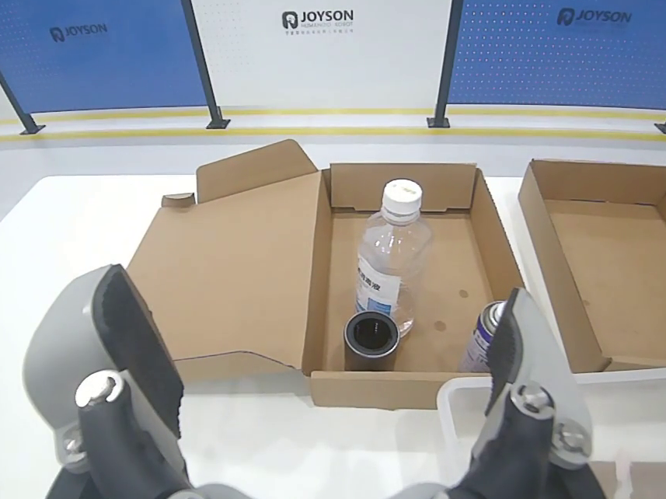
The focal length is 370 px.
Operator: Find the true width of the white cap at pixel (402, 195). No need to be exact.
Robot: 31 mm
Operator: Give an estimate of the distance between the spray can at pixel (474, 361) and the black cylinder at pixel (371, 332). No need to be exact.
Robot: 98 mm
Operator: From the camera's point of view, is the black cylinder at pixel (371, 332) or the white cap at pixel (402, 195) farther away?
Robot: The black cylinder
